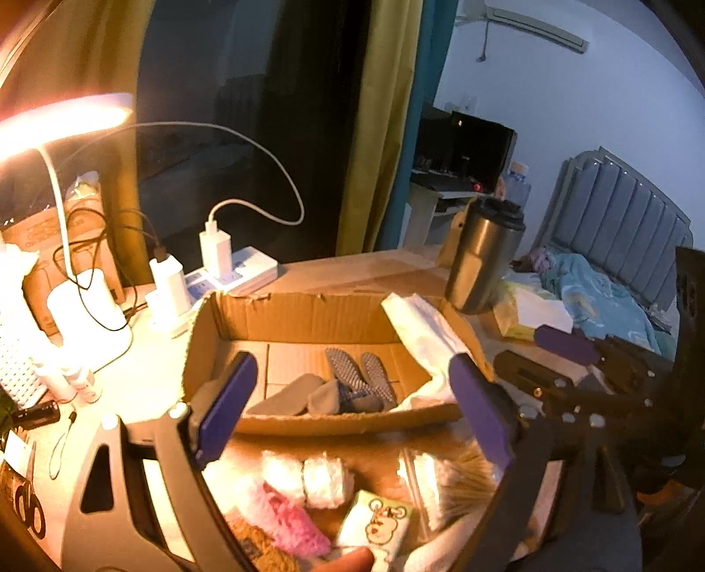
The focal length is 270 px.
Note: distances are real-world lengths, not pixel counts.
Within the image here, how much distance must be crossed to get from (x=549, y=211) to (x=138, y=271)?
2.202 m

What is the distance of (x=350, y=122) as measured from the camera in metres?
0.759

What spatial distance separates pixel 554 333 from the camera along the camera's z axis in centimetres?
15.8

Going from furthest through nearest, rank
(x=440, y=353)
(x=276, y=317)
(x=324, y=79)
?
(x=324, y=79)
(x=276, y=317)
(x=440, y=353)

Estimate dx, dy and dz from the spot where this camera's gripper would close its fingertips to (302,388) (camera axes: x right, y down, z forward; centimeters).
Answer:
(-4.4, 6.1, 10.4)

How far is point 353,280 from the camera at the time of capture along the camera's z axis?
418 mm

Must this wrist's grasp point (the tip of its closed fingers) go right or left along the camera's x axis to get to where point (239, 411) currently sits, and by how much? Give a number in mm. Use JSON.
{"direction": "left", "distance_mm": 42}

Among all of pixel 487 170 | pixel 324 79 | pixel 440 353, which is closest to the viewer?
pixel 440 353

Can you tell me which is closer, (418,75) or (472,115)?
(418,75)

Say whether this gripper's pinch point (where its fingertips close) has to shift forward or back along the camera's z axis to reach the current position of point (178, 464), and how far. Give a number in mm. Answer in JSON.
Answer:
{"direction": "back", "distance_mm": 84}

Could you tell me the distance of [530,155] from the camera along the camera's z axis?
141.5 centimetres

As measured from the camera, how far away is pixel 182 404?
0.069m

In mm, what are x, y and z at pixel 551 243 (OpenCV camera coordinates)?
(1461, -306, 1559)

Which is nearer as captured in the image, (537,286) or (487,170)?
(537,286)

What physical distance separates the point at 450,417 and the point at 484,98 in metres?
2.030

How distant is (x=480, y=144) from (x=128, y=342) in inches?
71.59

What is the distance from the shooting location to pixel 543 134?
4.229 feet

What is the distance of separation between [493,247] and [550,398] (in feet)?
0.834

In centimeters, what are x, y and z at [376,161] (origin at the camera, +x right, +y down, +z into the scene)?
(8.5, -39.5, 80.0)

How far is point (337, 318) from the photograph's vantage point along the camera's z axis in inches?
11.14

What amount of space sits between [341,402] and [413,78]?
98.0 cm

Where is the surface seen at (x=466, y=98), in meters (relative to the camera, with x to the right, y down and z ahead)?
(0.795, -1.283, 1.403)

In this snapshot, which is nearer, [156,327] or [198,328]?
[198,328]

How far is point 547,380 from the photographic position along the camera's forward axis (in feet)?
0.357

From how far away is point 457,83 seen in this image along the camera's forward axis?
1.421 metres

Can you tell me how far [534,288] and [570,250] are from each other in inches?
68.63

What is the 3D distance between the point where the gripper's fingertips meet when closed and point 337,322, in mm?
155
